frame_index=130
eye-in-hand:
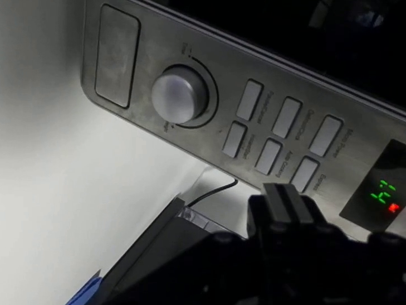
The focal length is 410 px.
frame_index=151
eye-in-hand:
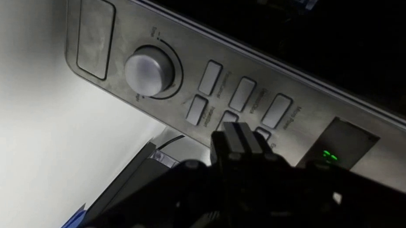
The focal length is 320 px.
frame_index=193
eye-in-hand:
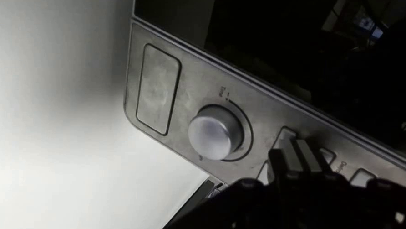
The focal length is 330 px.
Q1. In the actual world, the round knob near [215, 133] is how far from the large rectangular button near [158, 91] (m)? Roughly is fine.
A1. about 0.05 meters

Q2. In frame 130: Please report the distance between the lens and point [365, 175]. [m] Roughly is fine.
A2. about 0.20 meters

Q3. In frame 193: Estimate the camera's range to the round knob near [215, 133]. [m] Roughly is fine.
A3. about 0.18 meters

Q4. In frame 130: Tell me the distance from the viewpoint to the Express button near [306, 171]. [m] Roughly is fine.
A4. about 0.21 meters

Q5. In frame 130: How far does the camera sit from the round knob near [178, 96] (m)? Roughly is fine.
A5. about 0.22 meters

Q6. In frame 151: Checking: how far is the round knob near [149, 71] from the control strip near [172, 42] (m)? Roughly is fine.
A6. about 0.02 meters

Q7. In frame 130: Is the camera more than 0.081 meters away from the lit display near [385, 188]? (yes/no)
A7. yes

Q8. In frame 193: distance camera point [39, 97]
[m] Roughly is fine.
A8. about 0.18 meters

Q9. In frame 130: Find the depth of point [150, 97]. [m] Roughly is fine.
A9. about 0.24 meters

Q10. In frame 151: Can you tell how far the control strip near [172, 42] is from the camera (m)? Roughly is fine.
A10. about 0.19 meters

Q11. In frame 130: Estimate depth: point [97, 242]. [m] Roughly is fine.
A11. about 0.44 meters

